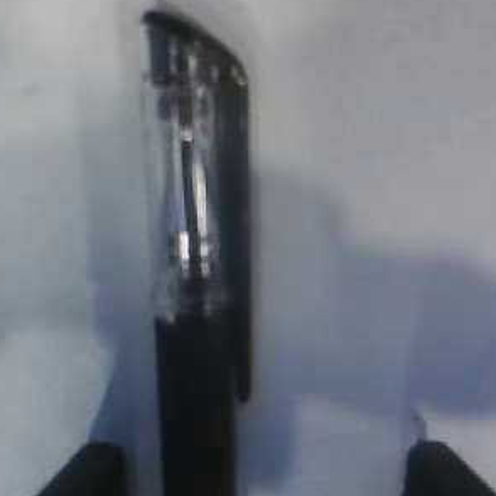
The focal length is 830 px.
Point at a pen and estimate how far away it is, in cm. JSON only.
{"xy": [198, 83], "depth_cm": 9.9}
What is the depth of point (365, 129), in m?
0.105
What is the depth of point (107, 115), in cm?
10.2
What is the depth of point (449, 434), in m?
0.119
